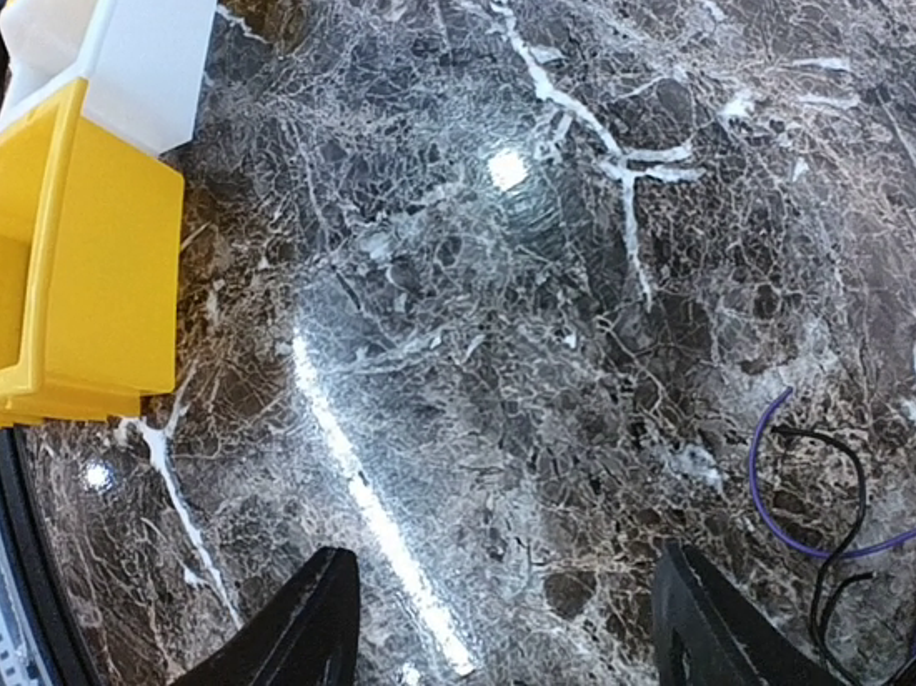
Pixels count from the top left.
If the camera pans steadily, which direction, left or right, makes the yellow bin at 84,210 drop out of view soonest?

right

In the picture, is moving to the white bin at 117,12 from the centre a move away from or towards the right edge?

away from

